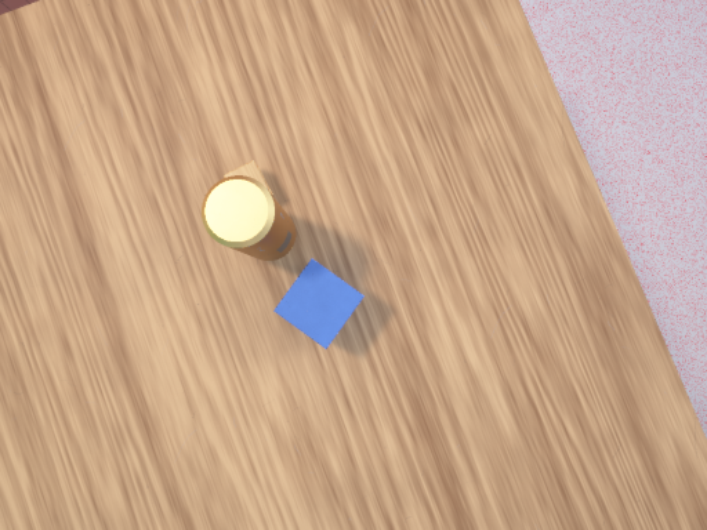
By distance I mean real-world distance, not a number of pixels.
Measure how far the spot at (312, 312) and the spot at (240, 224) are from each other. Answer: 11.1 cm
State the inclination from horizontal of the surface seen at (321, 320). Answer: 0 degrees
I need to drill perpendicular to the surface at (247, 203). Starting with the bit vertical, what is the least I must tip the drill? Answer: 0 degrees
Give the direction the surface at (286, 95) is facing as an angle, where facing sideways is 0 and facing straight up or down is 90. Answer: 90 degrees
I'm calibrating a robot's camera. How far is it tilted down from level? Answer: 86 degrees
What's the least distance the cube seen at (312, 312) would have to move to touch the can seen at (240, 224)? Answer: 2.8 cm
